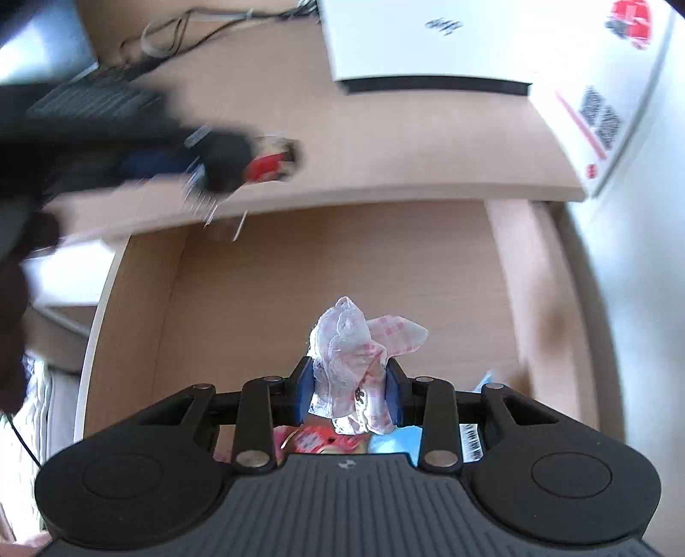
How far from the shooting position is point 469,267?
35.4 cm

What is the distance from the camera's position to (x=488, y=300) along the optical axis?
0.333 meters

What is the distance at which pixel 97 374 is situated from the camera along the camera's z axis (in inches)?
9.50

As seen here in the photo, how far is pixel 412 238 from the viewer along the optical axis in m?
0.380

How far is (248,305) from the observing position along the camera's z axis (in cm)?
36.5

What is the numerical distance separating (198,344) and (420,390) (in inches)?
13.02

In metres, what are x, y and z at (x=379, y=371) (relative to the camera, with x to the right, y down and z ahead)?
(0.012, 0.033, 0.127)

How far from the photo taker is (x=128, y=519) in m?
0.033

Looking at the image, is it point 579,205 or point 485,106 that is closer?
point 579,205

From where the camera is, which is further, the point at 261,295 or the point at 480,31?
the point at 261,295

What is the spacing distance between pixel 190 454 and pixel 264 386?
38 mm

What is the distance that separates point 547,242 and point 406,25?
21.6 centimetres

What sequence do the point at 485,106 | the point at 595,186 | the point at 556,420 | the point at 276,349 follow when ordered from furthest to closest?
the point at 276,349 → the point at 485,106 → the point at 595,186 → the point at 556,420

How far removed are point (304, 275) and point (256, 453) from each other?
32.4cm

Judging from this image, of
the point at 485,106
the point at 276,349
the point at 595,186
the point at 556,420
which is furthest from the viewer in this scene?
the point at 276,349

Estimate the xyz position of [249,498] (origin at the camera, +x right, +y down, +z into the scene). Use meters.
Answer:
(-0.017, 0.035, 0.044)

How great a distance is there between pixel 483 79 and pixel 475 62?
0.084 feet

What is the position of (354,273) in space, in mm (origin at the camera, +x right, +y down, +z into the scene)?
(4, -20, 369)

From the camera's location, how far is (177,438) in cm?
5.7

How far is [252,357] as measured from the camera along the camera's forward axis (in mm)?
339

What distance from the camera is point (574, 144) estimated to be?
0.178 meters

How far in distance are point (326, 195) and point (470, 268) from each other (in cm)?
19.1

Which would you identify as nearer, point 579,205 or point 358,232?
point 579,205
